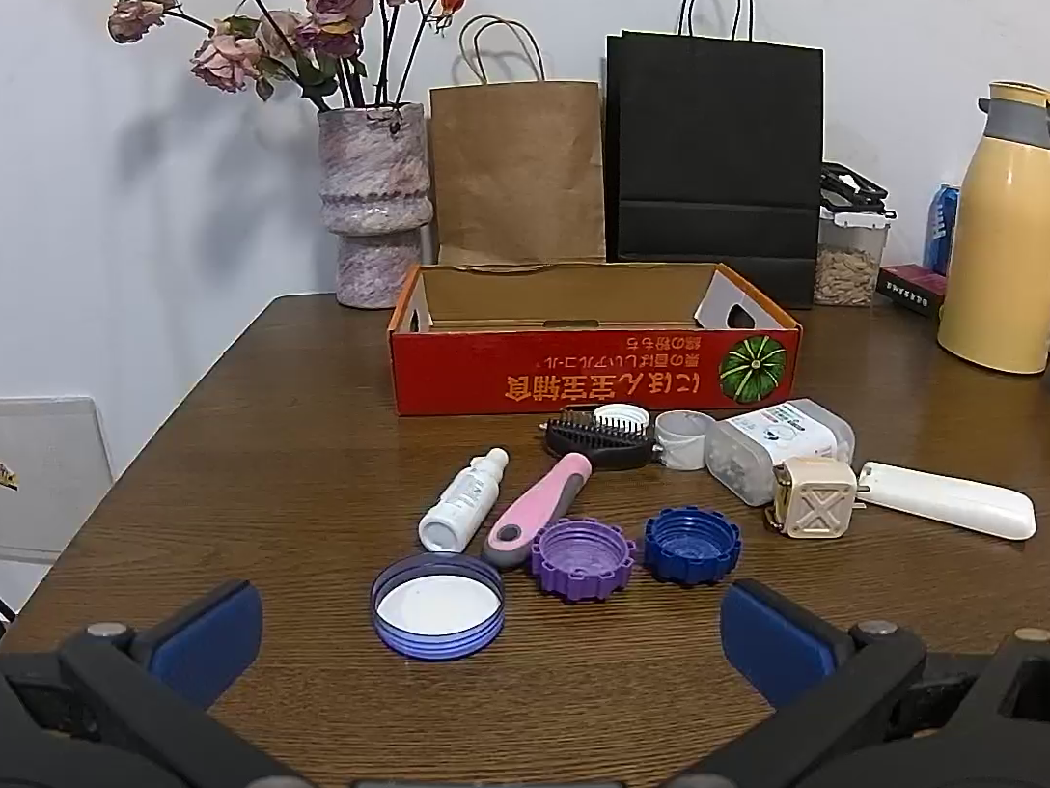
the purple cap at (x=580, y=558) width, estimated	5.2 cm.
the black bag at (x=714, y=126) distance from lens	75.6 cm.
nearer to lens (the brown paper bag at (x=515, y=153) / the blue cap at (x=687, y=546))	The blue cap.
